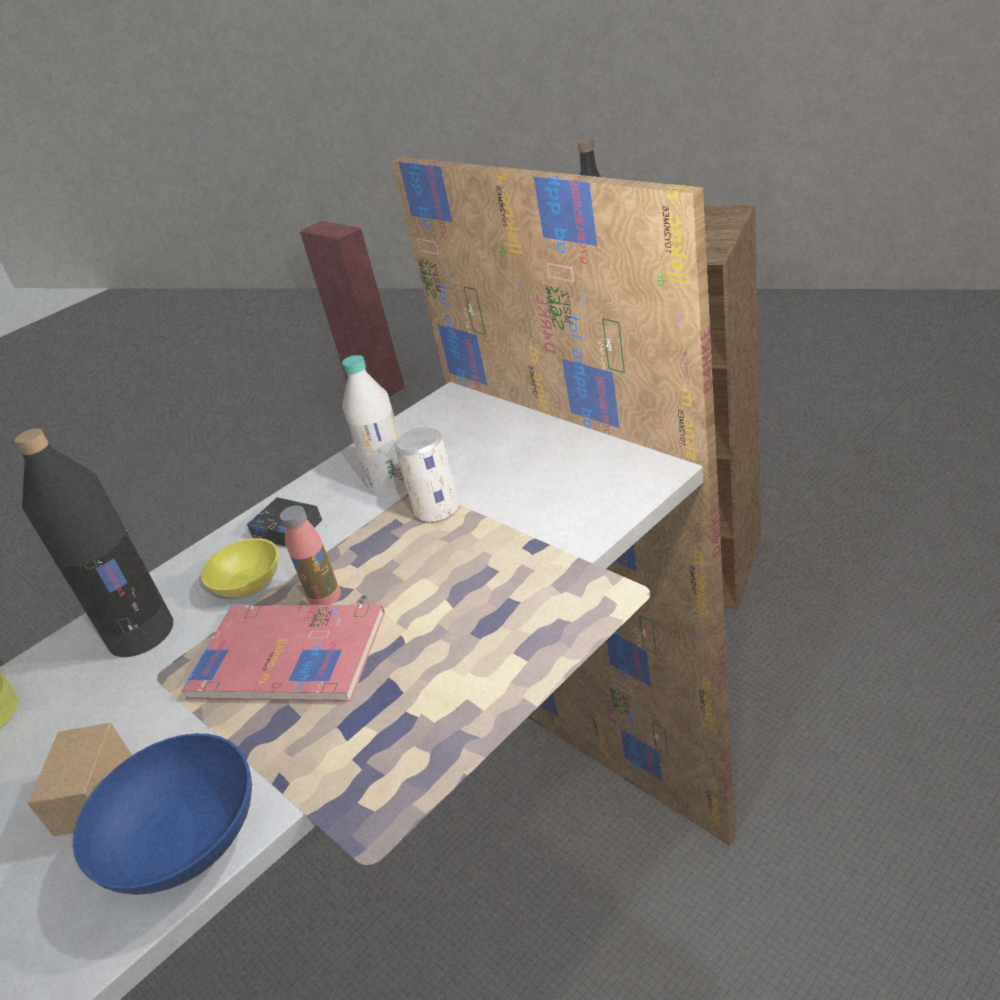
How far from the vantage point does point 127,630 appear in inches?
44.88

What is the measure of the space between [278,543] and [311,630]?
22.4 cm

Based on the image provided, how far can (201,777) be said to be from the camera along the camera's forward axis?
0.963 metres

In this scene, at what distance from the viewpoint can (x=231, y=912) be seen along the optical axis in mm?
1876

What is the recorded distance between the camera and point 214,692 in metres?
1.068

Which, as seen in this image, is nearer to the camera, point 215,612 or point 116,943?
point 116,943

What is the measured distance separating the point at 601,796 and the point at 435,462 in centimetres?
103.5

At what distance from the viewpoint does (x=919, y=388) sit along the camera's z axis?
9.715ft

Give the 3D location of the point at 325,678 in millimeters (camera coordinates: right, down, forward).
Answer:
(-201, 206, 1047)

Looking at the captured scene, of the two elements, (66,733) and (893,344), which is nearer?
(66,733)

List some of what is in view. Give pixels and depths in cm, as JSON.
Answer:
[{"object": "bottle", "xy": [309, 557], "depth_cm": 112.7}]

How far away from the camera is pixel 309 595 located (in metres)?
1.165

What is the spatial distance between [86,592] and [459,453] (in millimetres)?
570

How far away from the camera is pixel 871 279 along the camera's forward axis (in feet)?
11.661

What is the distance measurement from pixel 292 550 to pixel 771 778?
4.097 feet

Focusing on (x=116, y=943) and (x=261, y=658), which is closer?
(x=116, y=943)

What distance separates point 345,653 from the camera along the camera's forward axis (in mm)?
1074

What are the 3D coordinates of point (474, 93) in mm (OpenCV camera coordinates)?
(-105, -1670, 3729)
